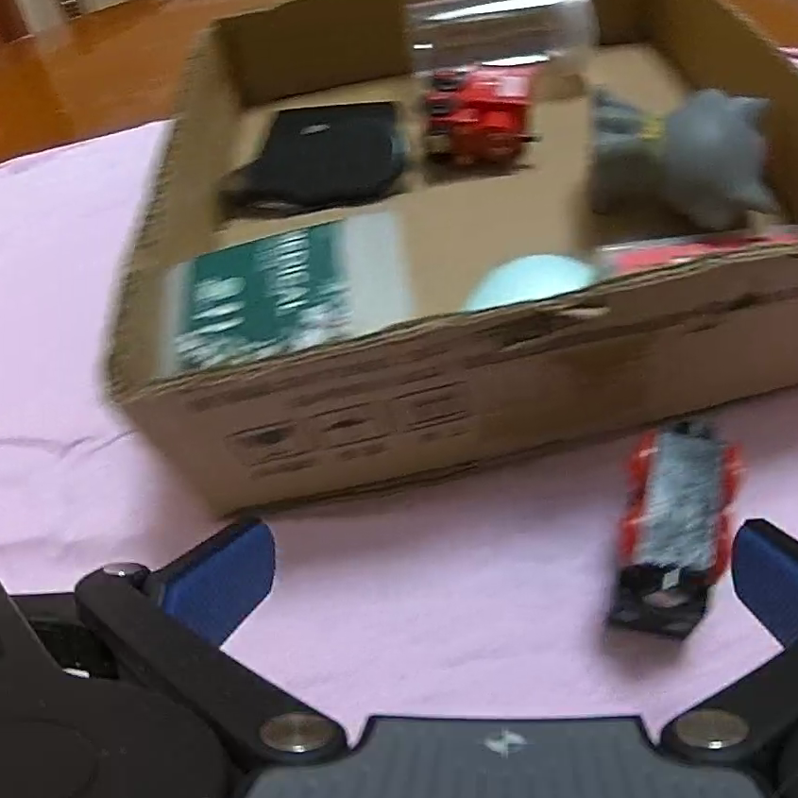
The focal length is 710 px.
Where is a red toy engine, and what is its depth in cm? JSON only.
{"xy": [477, 109], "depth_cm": 29.8}
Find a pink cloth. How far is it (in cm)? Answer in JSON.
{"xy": [456, 599], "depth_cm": 20.9}
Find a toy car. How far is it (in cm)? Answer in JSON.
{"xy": [677, 531], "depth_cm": 17.5}
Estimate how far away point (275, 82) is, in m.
0.35
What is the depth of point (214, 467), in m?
0.20
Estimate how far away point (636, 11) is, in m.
0.37
